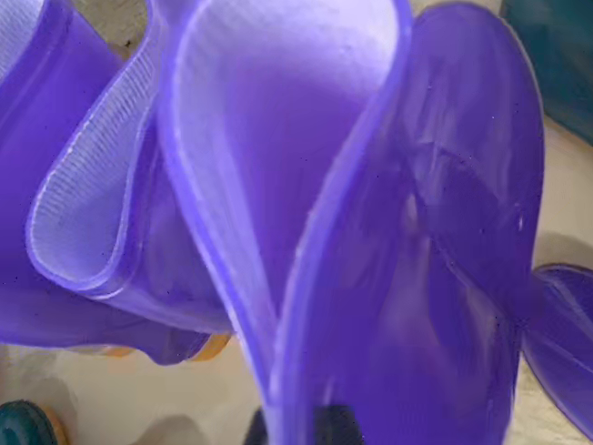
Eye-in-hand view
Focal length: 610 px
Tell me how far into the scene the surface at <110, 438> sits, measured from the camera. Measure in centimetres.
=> ~51.5cm.
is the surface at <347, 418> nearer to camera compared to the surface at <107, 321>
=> Yes.
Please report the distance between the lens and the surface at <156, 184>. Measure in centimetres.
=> ~24.3cm.
